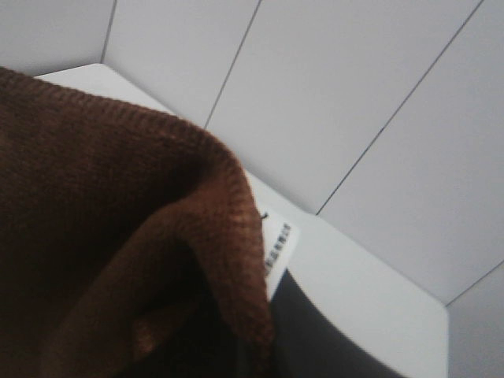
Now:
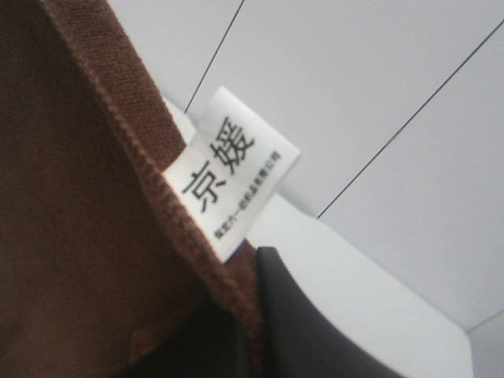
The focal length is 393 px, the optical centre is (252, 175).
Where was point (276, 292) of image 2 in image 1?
on the gripper
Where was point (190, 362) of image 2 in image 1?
on the gripper
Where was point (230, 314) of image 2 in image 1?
on the gripper
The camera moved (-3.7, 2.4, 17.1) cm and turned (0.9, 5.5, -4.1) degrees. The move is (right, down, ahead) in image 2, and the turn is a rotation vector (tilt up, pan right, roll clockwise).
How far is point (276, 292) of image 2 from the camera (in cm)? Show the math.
In image 1: it moves with the camera, so can't triangulate
Depth ~ 8.7 cm
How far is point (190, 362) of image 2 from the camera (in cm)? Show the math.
In image 1: it moves with the camera, so can't triangulate
Depth ~ 6.2 cm
